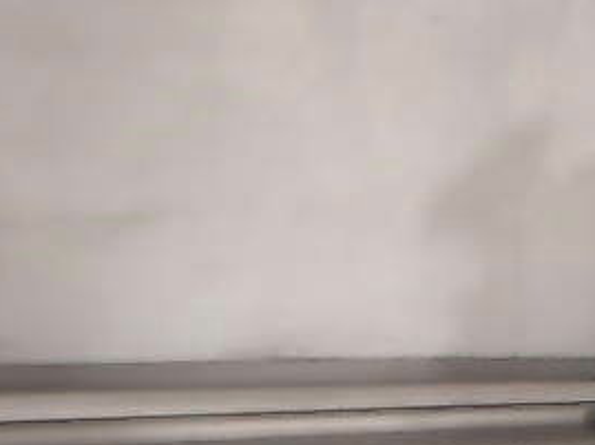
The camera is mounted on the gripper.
depth of the silver rail at (x=69, y=437): 56.8 cm.
depth at point (x=551, y=52): 58.0 cm.
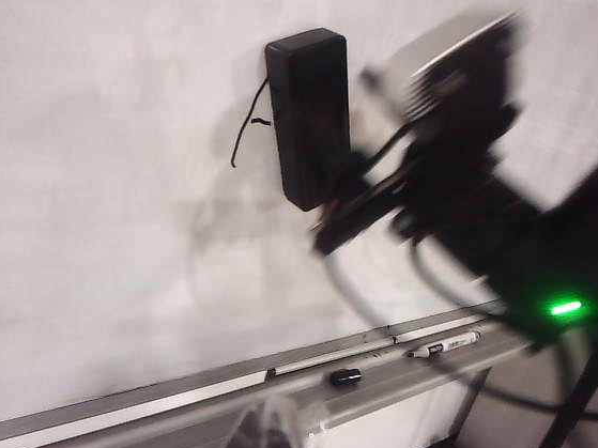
depth of the black magnetic whiteboard eraser at (x=310, y=114): 33.3 cm.
depth at the silver-grey tray at (x=168, y=402): 43.7 cm.
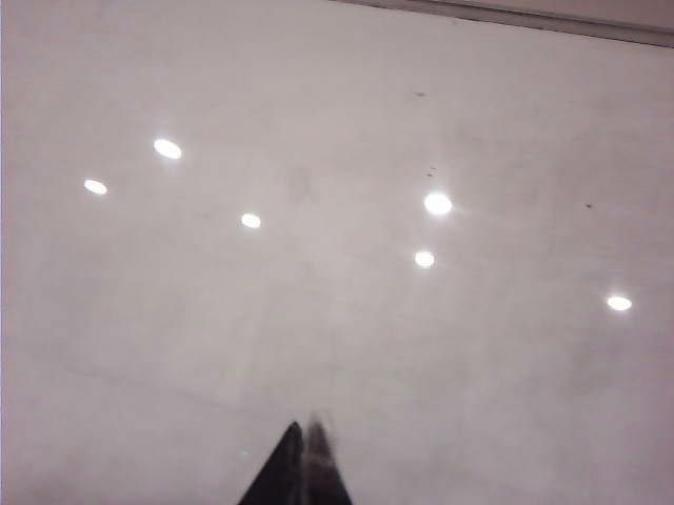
depth of point (x=463, y=421): 36.3 cm.
depth at the glossy whiteboard at (x=338, y=262): 39.8 cm.
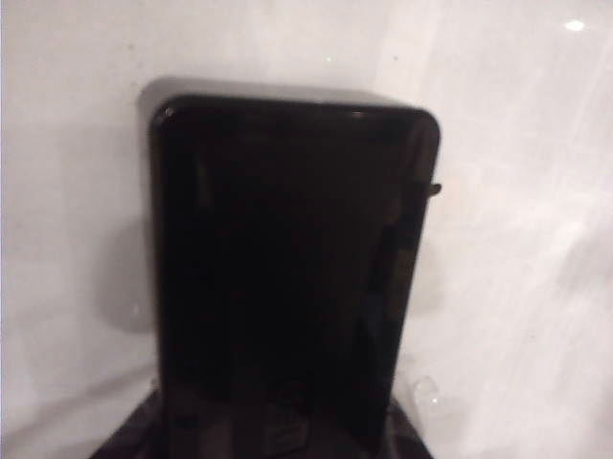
depth of point (x=527, y=124): 11.3 cm.
depth at point (x=166, y=432): 8.3 cm.
